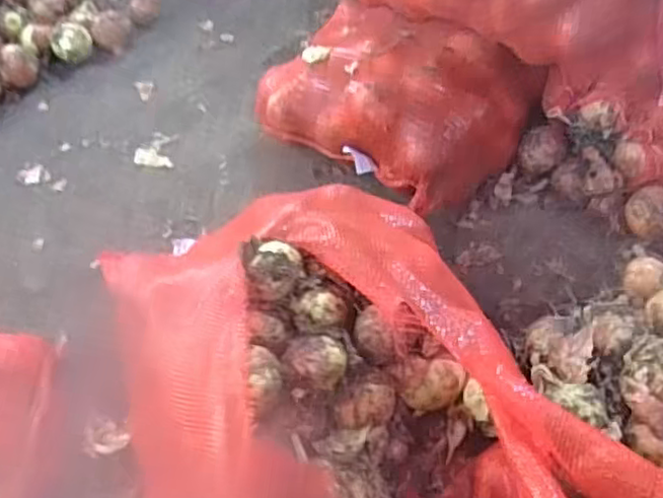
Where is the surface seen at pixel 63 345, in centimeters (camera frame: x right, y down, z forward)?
(-39.5, 14.2, 100.9)

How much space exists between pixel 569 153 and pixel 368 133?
31.3 cm

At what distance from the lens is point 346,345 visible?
803mm

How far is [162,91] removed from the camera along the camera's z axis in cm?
137.9

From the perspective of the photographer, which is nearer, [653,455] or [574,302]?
[653,455]

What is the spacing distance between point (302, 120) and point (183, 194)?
255 millimetres

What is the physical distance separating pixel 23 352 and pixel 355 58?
64.3 centimetres

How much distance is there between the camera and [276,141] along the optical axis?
3.881 ft

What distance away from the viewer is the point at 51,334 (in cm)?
103.1

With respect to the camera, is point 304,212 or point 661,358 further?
point 304,212

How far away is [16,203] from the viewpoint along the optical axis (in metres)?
1.225

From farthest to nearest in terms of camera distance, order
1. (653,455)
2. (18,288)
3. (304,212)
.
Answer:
(18,288) → (304,212) → (653,455)

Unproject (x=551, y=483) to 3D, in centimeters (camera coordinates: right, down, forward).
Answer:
(21.8, 23.2, 65.9)

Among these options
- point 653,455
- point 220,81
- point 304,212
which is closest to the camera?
point 653,455

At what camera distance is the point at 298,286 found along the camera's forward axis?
0.830m

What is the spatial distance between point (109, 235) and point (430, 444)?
64.6 centimetres

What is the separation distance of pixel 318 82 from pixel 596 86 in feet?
1.368

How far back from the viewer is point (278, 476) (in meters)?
0.753

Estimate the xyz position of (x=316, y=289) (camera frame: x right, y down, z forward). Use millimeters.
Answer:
(-18, 50, 830)

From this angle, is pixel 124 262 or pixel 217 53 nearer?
pixel 124 262

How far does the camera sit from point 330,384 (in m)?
0.802

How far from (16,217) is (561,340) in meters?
0.928

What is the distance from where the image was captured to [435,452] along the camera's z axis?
32.38 inches
